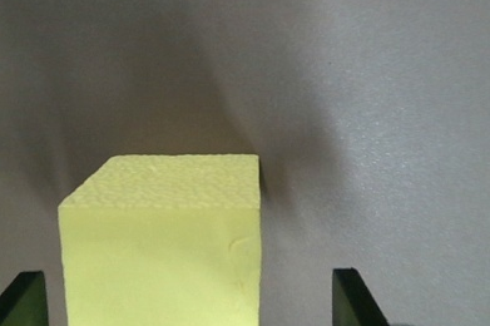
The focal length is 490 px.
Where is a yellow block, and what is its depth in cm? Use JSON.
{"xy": [162, 231], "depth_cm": 13.3}
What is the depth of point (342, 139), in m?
0.190
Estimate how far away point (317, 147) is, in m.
0.191
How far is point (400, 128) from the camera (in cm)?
18.8
